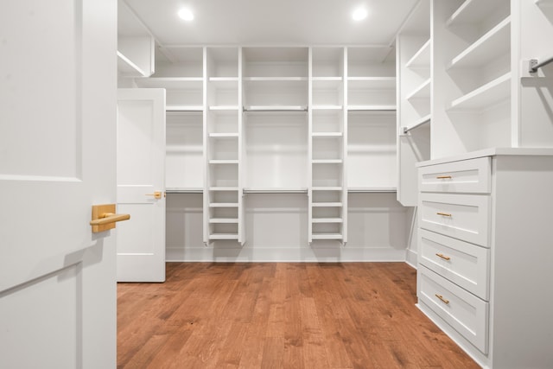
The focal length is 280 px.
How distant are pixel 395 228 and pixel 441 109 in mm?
1850

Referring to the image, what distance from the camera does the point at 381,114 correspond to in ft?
12.0

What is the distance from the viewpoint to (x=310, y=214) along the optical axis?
3.30 metres

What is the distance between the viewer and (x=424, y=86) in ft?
8.80

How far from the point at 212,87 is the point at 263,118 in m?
0.74

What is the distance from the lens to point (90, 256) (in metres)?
0.74

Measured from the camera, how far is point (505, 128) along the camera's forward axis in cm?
210

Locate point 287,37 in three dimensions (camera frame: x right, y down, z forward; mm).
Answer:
(120, -1638, 3174)

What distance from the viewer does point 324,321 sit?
79.0 inches

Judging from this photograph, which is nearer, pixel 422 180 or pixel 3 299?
pixel 3 299

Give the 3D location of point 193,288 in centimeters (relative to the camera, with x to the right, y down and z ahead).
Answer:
(-78, 98, 270)

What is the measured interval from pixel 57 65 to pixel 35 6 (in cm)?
11

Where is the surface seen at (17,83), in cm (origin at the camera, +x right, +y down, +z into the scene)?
(-48, -19, 53)

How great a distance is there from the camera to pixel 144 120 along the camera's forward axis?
9.48 ft

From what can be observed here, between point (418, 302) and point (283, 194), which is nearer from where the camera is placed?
point (418, 302)

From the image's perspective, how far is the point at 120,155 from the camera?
287cm

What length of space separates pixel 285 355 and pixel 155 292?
1537 millimetres

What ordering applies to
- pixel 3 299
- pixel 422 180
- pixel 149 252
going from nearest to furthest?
pixel 3 299, pixel 422 180, pixel 149 252

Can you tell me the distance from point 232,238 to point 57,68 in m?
2.87

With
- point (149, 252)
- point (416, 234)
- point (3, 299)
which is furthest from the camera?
point (416, 234)

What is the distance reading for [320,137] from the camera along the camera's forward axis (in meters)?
3.64

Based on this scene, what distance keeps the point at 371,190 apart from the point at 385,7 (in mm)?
1860

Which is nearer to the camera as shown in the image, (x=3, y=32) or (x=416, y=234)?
(x=3, y=32)
